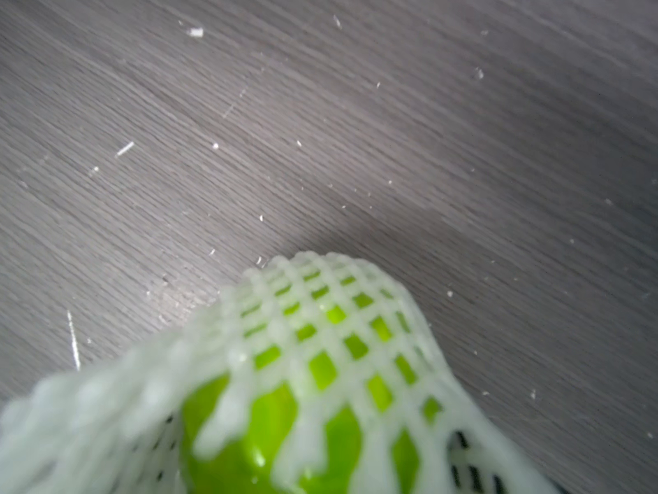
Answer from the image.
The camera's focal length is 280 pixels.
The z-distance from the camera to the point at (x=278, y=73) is 11.5 cm.
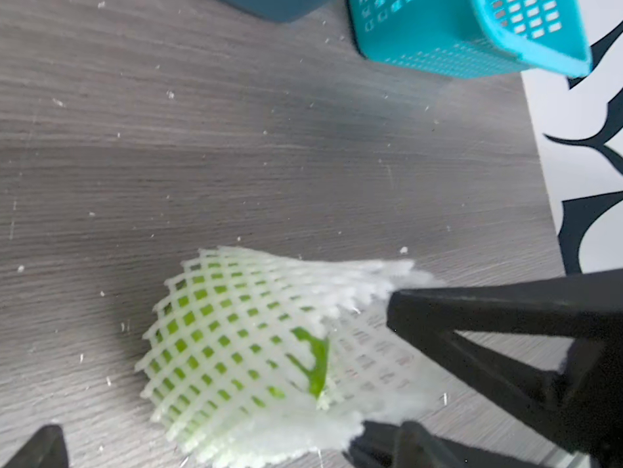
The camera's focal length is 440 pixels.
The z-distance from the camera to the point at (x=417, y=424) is 10.2 cm.
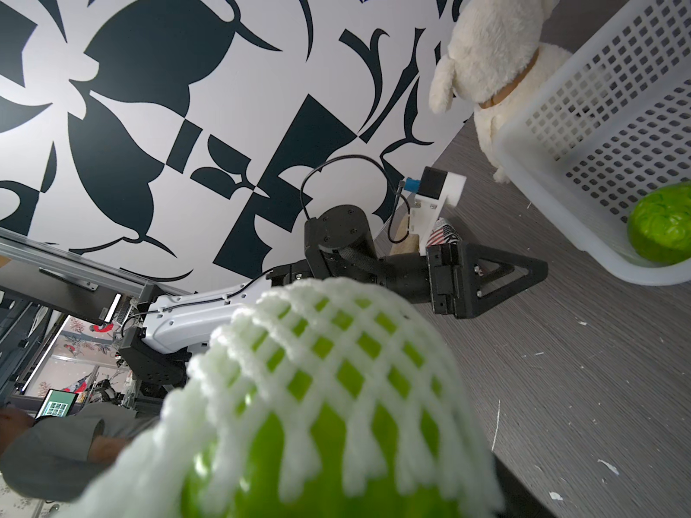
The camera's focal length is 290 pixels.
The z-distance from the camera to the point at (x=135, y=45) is 46.1 cm.
